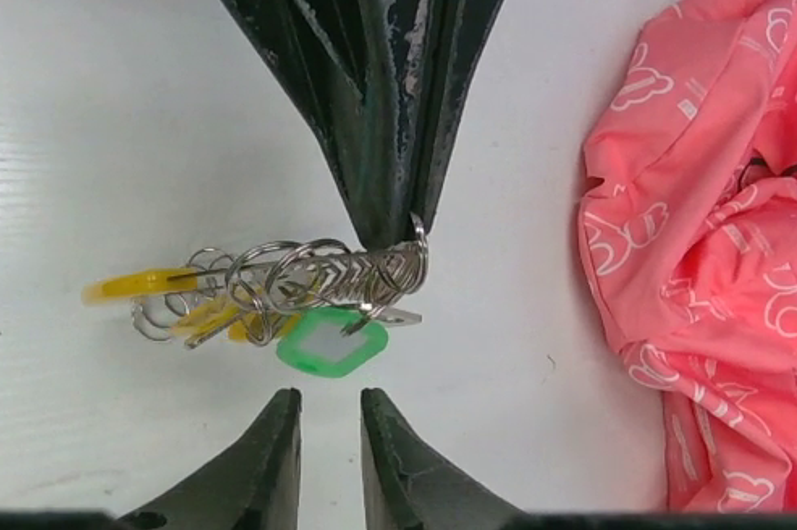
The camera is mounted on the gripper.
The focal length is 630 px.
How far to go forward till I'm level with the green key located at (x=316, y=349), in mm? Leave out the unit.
16
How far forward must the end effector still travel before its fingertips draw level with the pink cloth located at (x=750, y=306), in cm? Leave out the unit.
15.7
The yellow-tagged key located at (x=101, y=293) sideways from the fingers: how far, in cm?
left by 9.0
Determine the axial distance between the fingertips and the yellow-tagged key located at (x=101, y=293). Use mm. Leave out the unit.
84
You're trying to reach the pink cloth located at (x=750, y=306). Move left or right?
right
